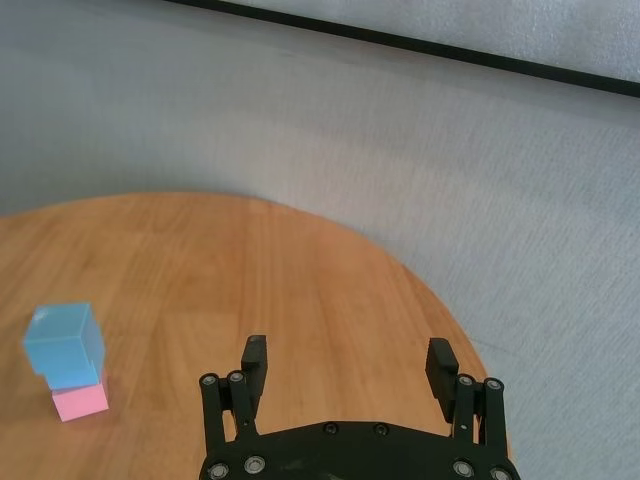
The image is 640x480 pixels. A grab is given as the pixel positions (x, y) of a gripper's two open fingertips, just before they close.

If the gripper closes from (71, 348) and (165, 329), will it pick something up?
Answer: No

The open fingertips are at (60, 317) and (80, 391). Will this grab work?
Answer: Yes

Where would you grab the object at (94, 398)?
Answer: [[19, 378], [113, 328]]

